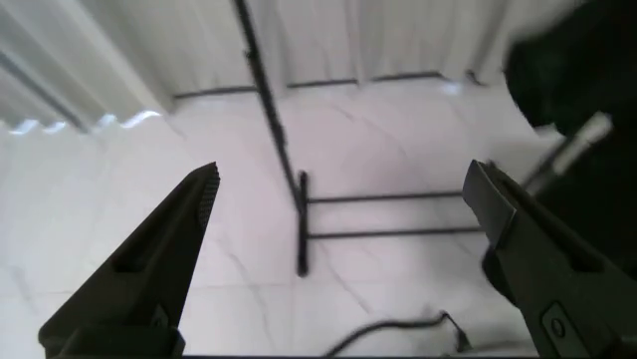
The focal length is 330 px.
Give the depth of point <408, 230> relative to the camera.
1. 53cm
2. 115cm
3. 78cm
2
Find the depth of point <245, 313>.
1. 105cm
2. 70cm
1
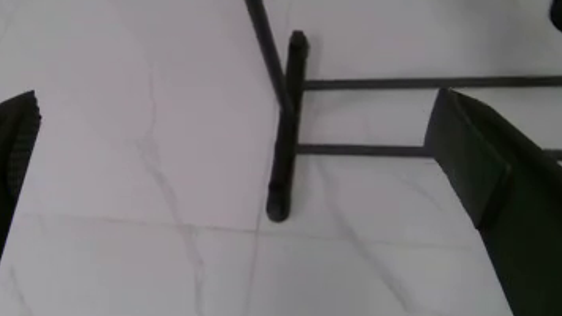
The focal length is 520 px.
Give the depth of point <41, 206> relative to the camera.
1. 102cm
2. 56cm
1
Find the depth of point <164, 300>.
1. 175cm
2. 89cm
2
